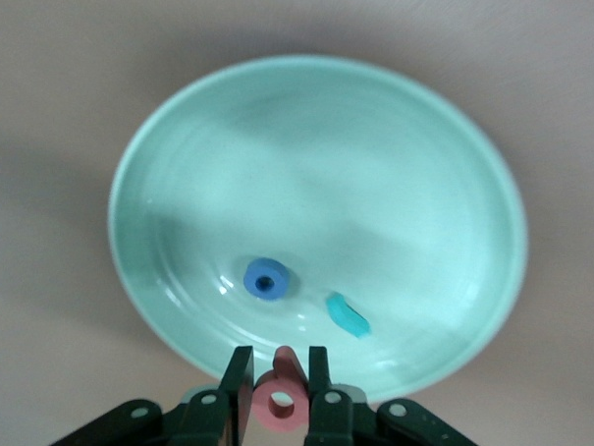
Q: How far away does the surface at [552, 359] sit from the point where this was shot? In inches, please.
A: around 9.0 in
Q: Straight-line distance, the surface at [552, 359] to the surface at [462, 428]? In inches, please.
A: around 3.4 in
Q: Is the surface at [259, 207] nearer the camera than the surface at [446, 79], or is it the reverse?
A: the surface at [446, 79]
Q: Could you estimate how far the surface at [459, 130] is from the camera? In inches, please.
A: around 5.9 in
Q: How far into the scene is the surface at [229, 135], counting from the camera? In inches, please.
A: around 7.0 in
